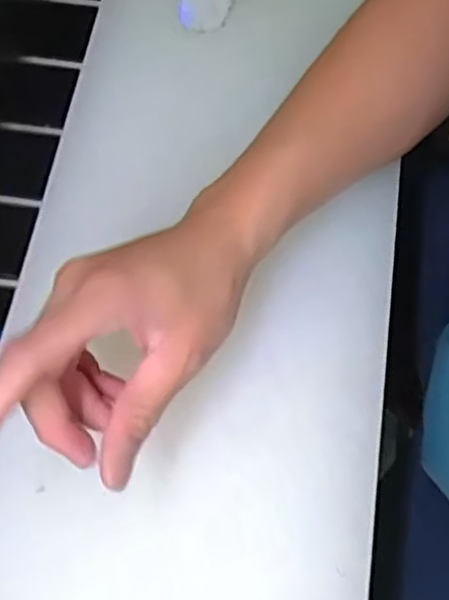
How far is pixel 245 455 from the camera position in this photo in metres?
0.419

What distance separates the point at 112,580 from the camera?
406 mm

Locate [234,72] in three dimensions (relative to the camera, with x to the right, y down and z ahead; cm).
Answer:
(0.8, -18.1, 51.9)

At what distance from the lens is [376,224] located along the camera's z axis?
0.448 meters

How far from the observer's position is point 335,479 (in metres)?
0.407

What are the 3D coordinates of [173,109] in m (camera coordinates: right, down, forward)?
(-0.039, -0.147, 0.512)

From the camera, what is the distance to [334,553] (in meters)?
0.394

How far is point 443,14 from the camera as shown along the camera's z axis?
375mm

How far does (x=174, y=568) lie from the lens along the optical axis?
0.405 meters

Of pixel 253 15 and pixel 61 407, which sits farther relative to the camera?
pixel 253 15

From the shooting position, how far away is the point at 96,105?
488 millimetres

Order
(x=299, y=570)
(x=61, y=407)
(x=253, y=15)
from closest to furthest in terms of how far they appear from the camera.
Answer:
1. (x=61, y=407)
2. (x=299, y=570)
3. (x=253, y=15)

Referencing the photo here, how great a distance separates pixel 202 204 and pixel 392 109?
13.1cm

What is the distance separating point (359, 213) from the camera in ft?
1.483

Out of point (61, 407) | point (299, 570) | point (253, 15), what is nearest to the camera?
point (61, 407)

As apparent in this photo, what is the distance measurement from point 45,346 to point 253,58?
12.19 inches

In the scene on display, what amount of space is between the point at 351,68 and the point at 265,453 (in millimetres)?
239

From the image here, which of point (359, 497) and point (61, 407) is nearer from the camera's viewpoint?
point (61, 407)

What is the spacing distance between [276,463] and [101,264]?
0.545ft

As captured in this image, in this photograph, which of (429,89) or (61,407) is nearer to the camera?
(61,407)

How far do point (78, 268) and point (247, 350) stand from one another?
14.2 cm

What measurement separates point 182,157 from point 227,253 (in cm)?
19.5

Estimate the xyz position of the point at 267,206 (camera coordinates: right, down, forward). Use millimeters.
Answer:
(24, -53, 375)
